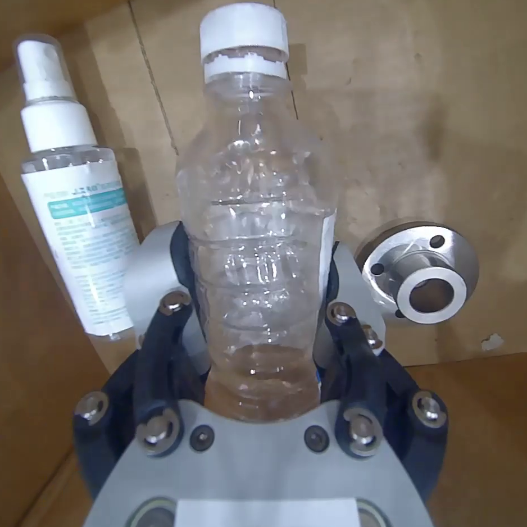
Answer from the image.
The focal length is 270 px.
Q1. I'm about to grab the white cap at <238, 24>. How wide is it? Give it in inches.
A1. The white cap at <238, 24>: about 1.1 in.

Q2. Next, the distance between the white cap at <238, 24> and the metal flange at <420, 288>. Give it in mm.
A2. Estimated: 137 mm.

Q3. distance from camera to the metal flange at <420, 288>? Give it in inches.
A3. I'd say 5.3 in.

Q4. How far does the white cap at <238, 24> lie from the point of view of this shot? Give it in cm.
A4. The depth is 8.0 cm.

